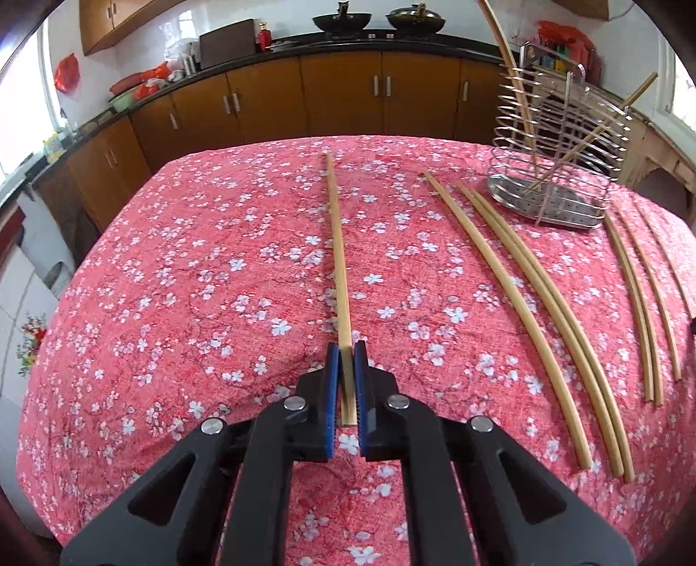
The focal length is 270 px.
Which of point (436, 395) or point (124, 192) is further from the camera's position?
point (124, 192)

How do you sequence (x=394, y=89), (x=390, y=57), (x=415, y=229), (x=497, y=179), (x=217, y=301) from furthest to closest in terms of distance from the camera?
(x=394, y=89) → (x=390, y=57) → (x=497, y=179) → (x=415, y=229) → (x=217, y=301)

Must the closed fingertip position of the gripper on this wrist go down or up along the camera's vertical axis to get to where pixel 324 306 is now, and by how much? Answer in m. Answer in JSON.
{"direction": "up", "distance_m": 0.022}

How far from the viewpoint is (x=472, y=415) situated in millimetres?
103

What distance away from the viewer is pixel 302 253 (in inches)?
6.84

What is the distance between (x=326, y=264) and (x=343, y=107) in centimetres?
123.2

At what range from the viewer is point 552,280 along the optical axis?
0.148m

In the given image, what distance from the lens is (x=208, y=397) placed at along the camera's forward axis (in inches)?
4.48

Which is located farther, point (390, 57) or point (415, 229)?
point (390, 57)

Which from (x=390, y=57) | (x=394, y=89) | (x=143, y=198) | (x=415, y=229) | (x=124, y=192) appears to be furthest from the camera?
(x=124, y=192)

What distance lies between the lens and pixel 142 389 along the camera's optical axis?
11.4cm

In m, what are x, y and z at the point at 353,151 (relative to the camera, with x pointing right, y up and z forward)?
(0.007, 0.145, 0.272)

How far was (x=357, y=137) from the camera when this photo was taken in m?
0.299

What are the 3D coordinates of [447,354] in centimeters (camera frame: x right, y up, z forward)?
(5.0, -3.6, 12.4)

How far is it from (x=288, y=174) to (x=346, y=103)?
1.106 metres

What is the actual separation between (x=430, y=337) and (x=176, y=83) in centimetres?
166.0

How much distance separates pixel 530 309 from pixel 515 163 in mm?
224

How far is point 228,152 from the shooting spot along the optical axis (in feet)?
0.997

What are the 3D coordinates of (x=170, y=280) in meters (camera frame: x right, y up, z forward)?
(-0.129, 0.002, 0.165)

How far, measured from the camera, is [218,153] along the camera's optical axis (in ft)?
1.009

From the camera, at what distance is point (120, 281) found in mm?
169

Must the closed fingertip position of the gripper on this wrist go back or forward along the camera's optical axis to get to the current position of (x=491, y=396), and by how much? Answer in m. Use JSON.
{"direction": "back", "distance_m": 0.023}

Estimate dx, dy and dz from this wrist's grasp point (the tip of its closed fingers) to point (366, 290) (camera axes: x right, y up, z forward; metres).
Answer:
(0.011, 0.031, 0.021)

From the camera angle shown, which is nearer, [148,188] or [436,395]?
[436,395]

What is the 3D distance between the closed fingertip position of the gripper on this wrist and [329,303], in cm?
3.1

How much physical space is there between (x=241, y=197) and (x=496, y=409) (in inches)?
9.88

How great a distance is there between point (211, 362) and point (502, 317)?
0.163 meters
